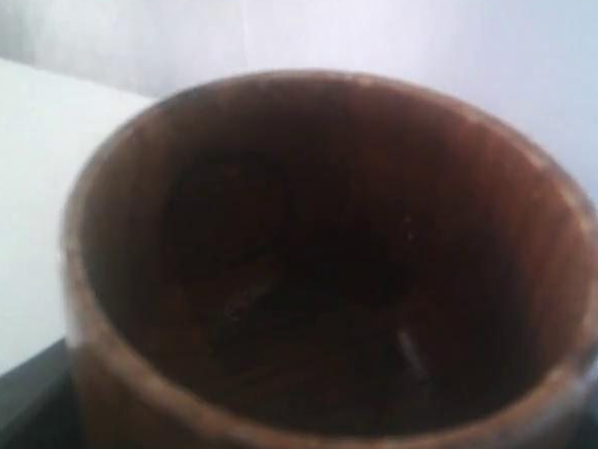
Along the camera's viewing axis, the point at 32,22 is 44.4 cm out.
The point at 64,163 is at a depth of 33.0 cm.
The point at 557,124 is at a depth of 31.2 cm.
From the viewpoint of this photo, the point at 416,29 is 30.7 cm away.
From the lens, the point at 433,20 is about 30.0 cm away.
